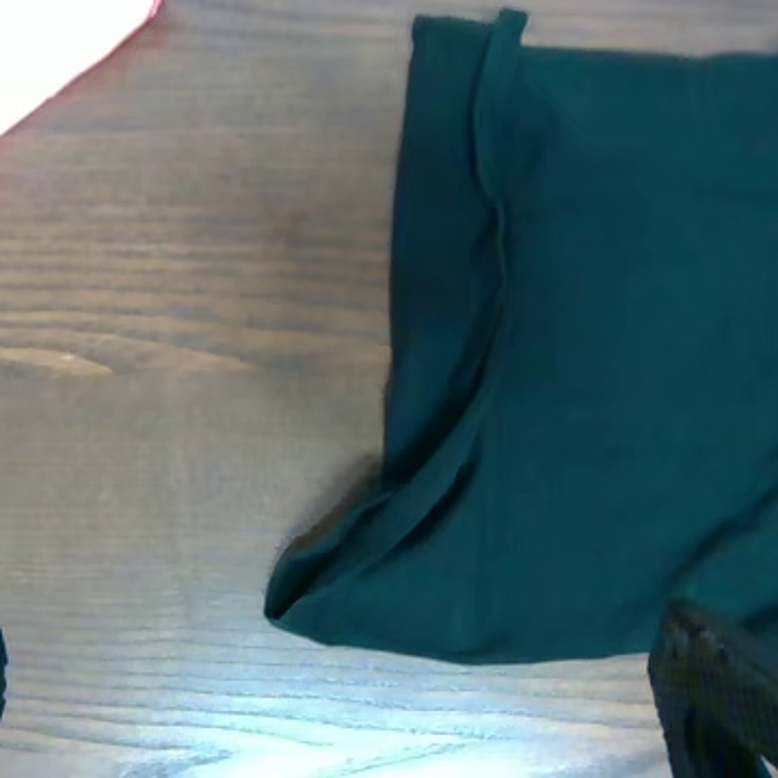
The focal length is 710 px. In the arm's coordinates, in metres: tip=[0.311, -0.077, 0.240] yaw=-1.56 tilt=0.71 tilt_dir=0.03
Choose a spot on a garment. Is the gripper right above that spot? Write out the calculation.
Garment: pixel (694, 392)
Where the gripper would land: (320, 594)
Error right in the image ≈ 0.184 m
Error up in the image ≈ 0.097 m
Image right, in the arm's axes = (cos(yaw), sin(yaw)) = (cos(-1.56), sin(-1.56)) = (0.011, -1.000)
Image up, in the arm's axes = (-sin(yaw), cos(yaw)) = (1.000, 0.011)
Move = error right × image right + error up × image up = 0.184 × (0.011, -1.000) + 0.097 × (1.000, 0.011) = (0.099, -0.183) m
New position = tip + move = (0.311, -0.077) + (0.099, -0.183) = (0.410, -0.260) m
Distance to move = √(0.099² + (-0.183)²) = 0.208 m
Lined up (within 0.02 m)? 0.208 ≥ 0.02, so no
